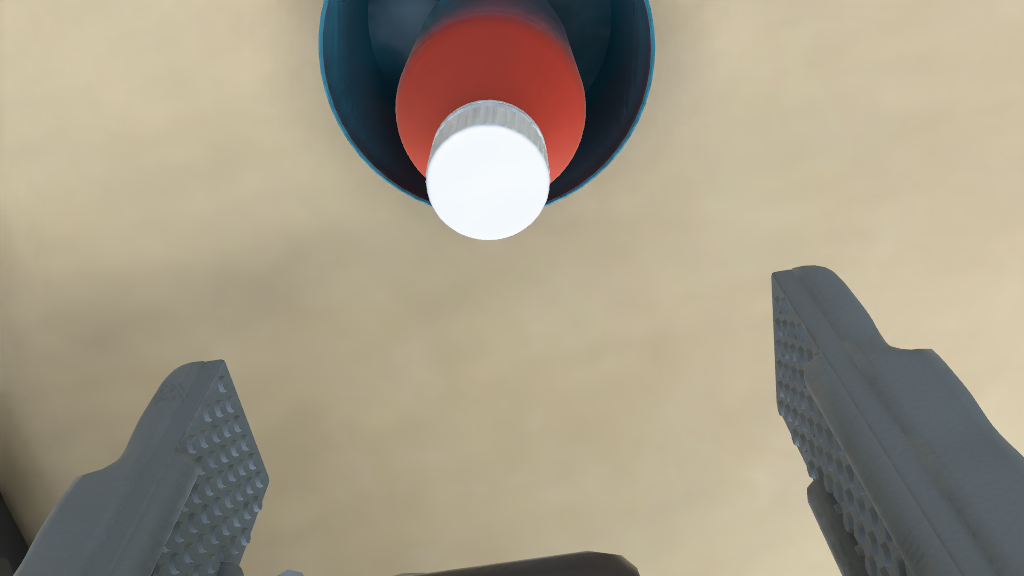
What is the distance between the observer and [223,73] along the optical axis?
0.32 metres

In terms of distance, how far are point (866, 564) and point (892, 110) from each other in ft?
0.83

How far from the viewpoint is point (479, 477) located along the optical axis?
40.3 centimetres

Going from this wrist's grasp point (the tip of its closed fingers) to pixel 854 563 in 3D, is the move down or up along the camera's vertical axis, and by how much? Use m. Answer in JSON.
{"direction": "down", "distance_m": 0.020}

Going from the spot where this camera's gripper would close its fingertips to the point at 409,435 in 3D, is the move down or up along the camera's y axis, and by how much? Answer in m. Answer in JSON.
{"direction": "down", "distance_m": 0.049}

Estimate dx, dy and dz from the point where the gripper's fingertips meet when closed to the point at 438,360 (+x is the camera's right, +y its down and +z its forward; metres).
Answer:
(-0.030, 0.014, 0.218)

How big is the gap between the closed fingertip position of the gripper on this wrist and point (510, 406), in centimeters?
23.1

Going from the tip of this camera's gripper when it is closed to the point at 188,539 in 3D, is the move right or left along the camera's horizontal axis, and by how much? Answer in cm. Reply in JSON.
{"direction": "left", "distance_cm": 4.7}

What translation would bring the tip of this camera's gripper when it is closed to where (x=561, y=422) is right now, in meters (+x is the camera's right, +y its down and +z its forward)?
(0.023, 0.043, 0.233)

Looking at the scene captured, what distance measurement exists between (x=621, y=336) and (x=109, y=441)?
23.2 cm

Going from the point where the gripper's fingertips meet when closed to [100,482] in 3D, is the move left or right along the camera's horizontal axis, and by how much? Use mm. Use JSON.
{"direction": "left", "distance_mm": 57}

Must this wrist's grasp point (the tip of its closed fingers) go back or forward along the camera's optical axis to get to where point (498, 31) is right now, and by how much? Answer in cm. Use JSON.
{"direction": "forward", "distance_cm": 7.3}

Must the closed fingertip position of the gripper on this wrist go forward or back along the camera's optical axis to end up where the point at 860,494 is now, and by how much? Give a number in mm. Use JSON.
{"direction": "back", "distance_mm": 43}

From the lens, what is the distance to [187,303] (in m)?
0.36

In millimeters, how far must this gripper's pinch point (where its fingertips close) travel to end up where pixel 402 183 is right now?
134

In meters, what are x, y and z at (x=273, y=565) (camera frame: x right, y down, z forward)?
(-0.116, 0.135, 0.426)

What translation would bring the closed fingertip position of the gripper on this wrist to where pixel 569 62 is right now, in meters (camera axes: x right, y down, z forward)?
(0.017, -0.078, 0.081)

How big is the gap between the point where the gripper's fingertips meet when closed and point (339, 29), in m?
0.16

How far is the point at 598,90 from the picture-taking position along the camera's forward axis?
310 millimetres

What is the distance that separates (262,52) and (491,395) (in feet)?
0.55
